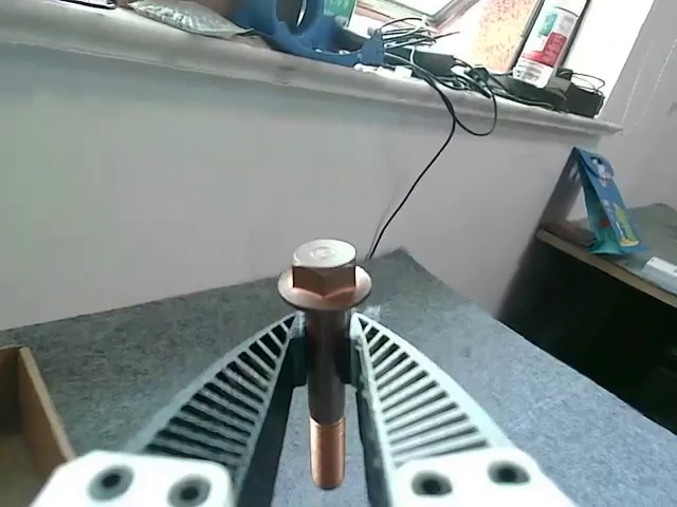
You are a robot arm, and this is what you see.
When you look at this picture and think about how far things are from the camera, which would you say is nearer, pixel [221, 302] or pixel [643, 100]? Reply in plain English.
Pixel [221, 302] is nearer the lens.
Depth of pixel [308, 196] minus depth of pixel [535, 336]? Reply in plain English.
About -73.0cm.
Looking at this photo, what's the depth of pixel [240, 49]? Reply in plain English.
Depth: 38.4cm.
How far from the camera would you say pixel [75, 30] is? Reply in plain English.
About 30.7cm.
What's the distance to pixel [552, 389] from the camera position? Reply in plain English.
52.8cm.
